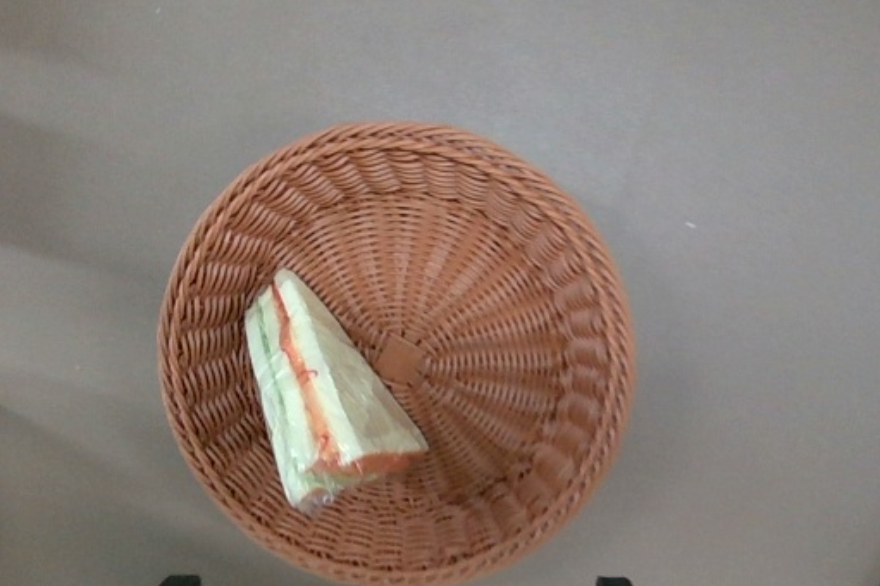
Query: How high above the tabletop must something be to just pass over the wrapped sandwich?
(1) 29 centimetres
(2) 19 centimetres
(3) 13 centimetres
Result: 3
